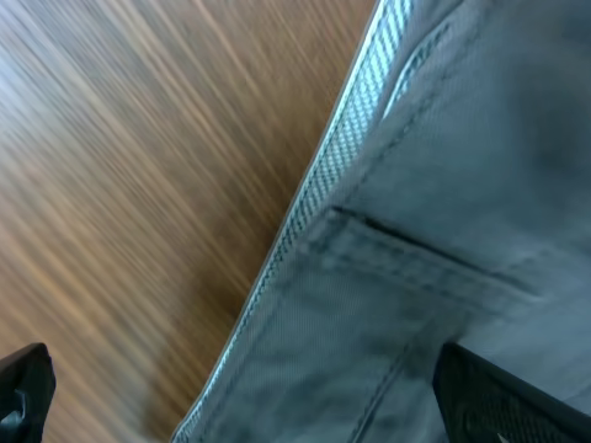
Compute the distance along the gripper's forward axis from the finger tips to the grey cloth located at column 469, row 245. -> Close to 3.1 centimeters.
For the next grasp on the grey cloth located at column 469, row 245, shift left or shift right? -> I'm going with right.
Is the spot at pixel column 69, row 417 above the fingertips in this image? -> No.
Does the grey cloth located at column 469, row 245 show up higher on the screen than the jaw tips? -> Yes.
